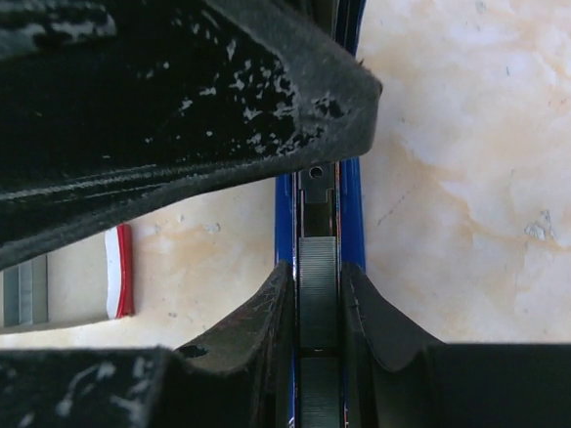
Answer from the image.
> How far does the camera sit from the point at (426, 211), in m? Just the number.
0.160
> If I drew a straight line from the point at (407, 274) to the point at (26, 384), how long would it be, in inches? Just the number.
5.6
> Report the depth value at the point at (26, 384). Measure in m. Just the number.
0.034
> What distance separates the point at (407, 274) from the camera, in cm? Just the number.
15.8
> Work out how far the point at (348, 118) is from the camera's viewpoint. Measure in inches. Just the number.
2.4
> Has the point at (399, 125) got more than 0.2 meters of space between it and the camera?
No.
